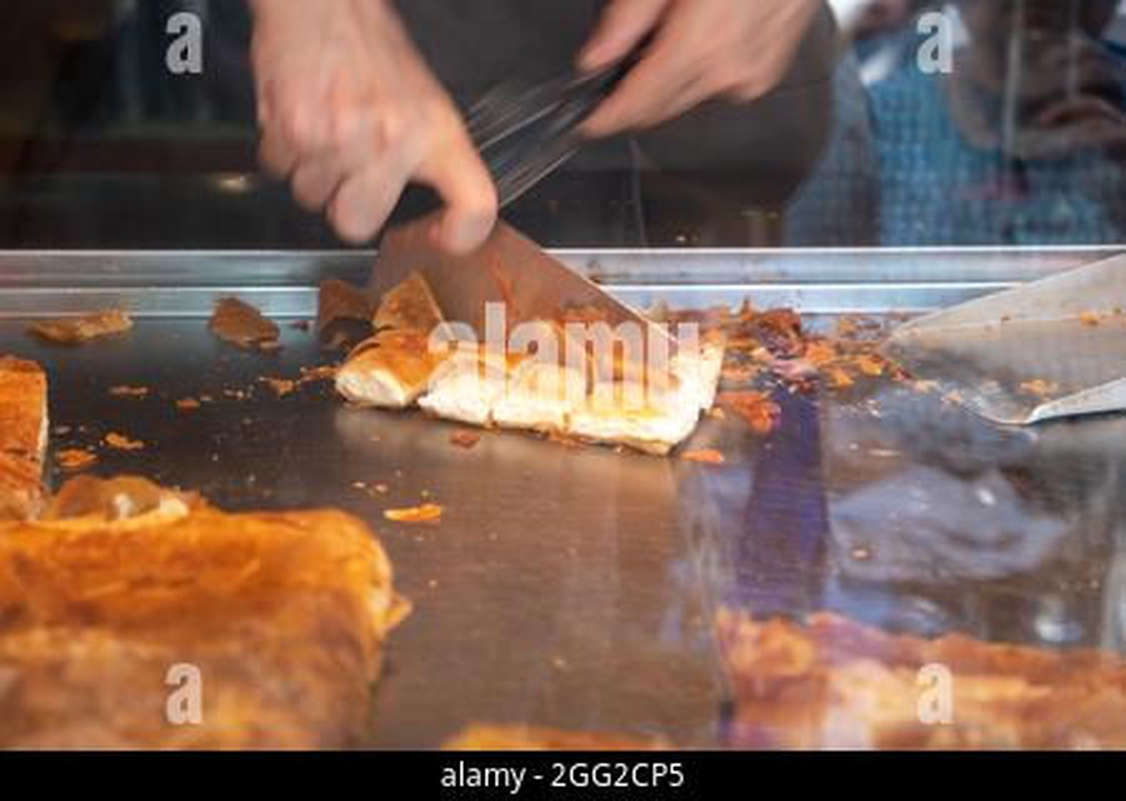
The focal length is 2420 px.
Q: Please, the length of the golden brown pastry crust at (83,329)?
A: 0.2 ft
